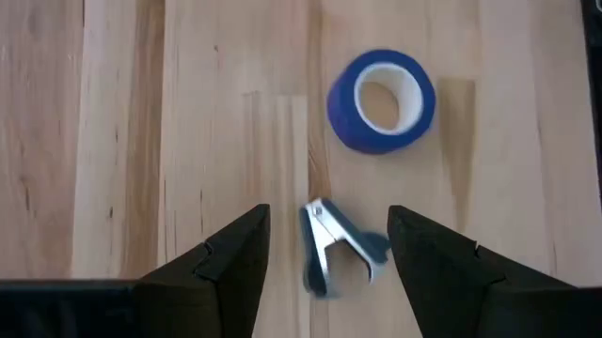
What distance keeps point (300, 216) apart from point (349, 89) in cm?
8.2

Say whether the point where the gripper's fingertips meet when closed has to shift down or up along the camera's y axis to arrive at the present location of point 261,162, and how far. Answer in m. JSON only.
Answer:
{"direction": "up", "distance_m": 0.025}

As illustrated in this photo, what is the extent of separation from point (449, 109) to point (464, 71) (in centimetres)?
3.2

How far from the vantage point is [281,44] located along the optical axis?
0.197 m

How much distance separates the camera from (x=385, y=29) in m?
0.212

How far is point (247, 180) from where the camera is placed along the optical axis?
0.186 metres

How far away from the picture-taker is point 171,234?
0.577ft

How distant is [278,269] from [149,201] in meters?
0.086

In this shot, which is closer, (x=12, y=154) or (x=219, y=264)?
(x=219, y=264)

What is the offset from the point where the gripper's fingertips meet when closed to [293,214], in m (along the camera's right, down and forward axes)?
(-0.016, 0.007, 0.081)

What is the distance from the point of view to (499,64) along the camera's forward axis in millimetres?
227

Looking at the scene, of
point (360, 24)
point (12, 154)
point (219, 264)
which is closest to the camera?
point (219, 264)

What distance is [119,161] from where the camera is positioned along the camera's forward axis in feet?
0.571

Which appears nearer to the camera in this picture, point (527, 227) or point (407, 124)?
point (407, 124)

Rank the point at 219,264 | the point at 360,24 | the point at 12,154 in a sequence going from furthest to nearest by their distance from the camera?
the point at 360,24 → the point at 12,154 → the point at 219,264

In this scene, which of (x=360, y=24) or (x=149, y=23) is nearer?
(x=149, y=23)

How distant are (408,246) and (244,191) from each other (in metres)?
0.118

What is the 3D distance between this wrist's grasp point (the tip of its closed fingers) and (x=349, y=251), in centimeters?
9.3

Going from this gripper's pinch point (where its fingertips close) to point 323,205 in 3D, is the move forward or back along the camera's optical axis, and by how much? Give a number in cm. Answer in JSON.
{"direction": "forward", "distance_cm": 7.2}

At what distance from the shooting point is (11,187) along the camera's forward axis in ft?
0.534

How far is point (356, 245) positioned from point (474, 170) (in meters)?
0.109

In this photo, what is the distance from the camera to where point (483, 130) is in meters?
0.220

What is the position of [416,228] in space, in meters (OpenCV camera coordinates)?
(0.032, 0.016, 0.085)

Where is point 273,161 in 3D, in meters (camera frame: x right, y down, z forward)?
(-0.019, -0.006, 0.190)

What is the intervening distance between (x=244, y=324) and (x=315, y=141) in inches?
5.33

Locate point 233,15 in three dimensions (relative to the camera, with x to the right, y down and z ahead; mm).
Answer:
(-44, -100, 193)

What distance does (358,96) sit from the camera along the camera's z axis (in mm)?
178
